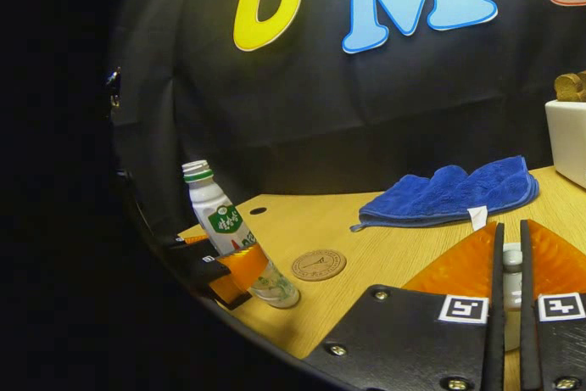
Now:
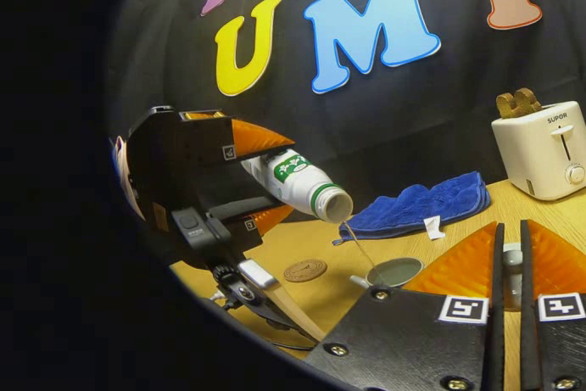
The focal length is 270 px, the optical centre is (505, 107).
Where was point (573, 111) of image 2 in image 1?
out of view
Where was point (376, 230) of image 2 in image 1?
[407, 217]
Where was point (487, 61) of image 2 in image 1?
[542, 37]
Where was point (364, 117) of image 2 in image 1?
[400, 84]
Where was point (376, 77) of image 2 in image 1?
[420, 40]
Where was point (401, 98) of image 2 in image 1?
[445, 67]
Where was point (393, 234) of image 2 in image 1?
[426, 223]
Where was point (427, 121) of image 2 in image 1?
[472, 95]
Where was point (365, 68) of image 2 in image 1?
[407, 29]
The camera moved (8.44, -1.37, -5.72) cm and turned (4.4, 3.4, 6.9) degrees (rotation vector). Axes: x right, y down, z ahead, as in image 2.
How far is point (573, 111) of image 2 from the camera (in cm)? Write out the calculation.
Same point in image 1: out of view, so can't triangulate
Estimated depth ≈ 44.5 cm
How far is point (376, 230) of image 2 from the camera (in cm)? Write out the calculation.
Same point in image 1: (407, 217)
Lens distortion: too large to triangulate
Estimated depth ≈ 39.9 cm
